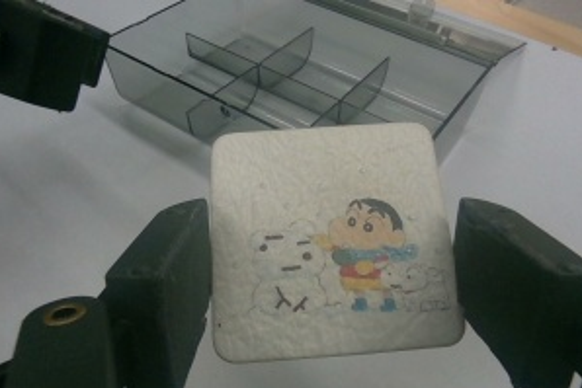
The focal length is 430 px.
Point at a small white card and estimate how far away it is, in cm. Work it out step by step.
Position in the image: (332, 240)
Edge pixels: (213, 249), (447, 233)
Span in the image = √((447 − 213)² + (249 − 233)²) = 235 px
Physical span ≈ 5.0 cm
Distance from the camera = focal length × physical span ÷ span in the image = 430 × 5.0 ÷ 235 = 9.1 cm
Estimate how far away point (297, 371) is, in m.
0.168
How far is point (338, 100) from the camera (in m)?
0.238
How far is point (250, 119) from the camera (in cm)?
19.5
